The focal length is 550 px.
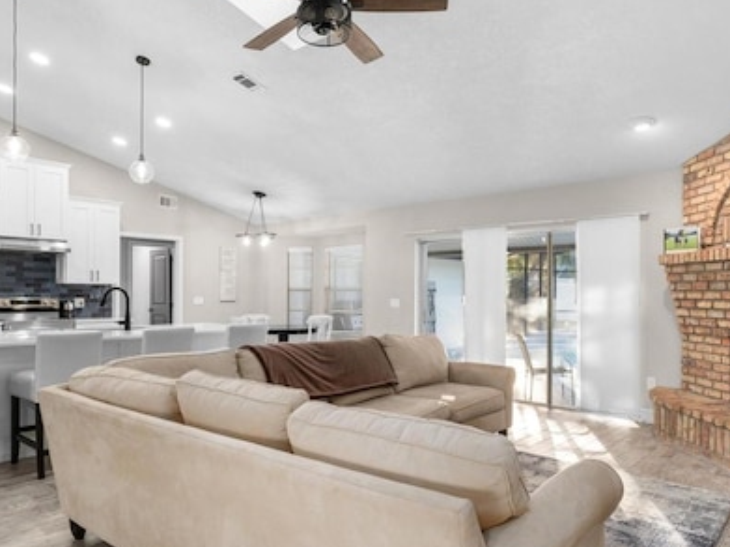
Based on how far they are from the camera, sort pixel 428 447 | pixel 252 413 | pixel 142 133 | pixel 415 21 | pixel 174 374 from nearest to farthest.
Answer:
1. pixel 428 447
2. pixel 252 413
3. pixel 174 374
4. pixel 415 21
5. pixel 142 133

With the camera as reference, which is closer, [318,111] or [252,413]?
[252,413]

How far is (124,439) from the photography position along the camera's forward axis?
2074 mm

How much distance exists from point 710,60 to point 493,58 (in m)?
1.36

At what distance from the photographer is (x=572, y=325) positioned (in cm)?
579

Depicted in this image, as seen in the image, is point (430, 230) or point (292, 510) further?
point (430, 230)

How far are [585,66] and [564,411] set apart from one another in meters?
3.43

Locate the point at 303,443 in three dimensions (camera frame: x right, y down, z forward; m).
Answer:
(-0.18, 0.50, 1.58)

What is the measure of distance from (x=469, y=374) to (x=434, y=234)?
2.78 meters

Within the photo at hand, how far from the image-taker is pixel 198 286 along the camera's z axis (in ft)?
27.7

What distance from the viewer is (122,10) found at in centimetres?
444

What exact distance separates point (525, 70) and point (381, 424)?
10.9 feet

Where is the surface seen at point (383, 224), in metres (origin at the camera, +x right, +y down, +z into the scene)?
(0.25, -0.63, 7.45)

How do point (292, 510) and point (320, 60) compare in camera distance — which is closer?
point (292, 510)

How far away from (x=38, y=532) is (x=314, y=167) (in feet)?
15.4

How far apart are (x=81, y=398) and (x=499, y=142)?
410cm

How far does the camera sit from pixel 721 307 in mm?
4361

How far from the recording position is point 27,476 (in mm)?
3504

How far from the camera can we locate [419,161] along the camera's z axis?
582 centimetres

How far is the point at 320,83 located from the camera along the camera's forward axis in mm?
4743

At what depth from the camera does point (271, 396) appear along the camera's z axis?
70.2 inches

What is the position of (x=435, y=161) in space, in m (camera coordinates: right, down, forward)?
(0.73, -1.14, 5.76)

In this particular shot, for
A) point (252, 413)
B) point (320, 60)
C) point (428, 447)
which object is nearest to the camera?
point (428, 447)
